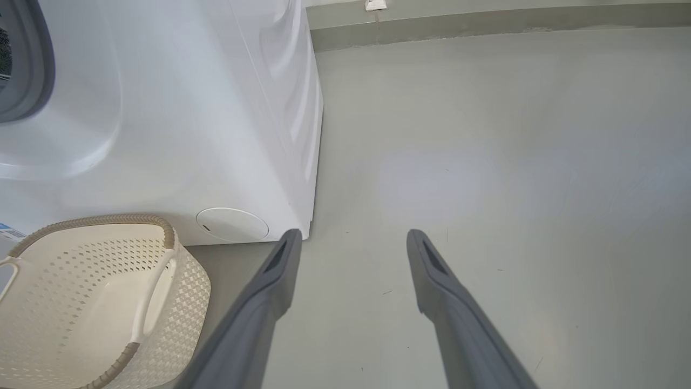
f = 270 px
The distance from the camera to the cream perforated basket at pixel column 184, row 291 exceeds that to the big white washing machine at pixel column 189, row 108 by 94 mm.
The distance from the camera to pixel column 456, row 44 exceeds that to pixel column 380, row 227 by 318 mm.
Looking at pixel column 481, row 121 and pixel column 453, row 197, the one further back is pixel column 481, row 121.
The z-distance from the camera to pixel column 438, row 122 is 549 mm.
